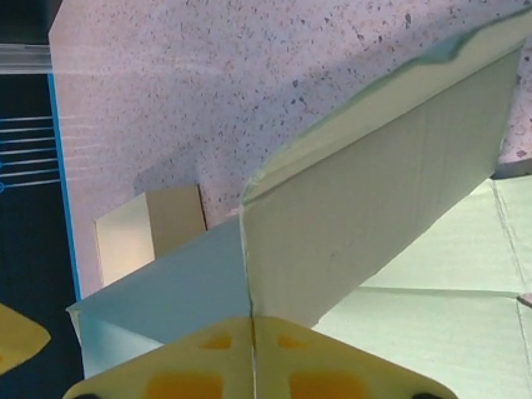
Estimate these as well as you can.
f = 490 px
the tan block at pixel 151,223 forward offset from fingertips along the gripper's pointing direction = 201 mm
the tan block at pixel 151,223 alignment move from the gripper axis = left: 65 mm, down: 108 mm
